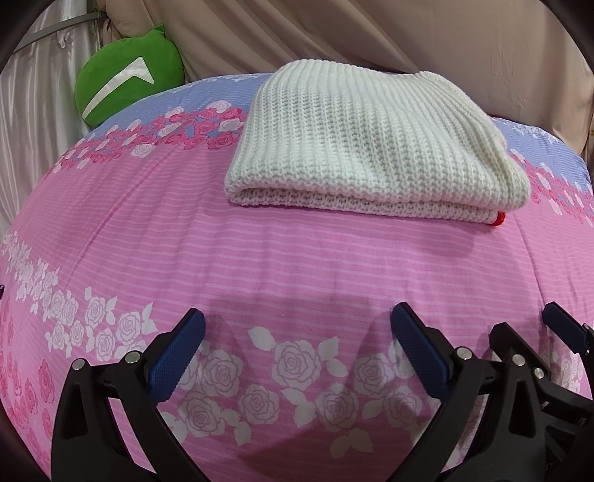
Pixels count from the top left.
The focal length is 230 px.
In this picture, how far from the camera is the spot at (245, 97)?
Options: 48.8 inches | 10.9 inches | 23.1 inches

10.9 inches

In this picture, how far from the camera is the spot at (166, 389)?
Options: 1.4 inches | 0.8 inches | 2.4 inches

2.4 inches

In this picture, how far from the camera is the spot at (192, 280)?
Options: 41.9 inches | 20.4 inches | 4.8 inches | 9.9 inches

4.8 inches

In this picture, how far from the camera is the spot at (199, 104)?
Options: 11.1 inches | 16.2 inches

11.1 inches

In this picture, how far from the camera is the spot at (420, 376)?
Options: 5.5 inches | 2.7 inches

2.7 inches

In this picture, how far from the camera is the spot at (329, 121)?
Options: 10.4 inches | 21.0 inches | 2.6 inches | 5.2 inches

5.2 inches

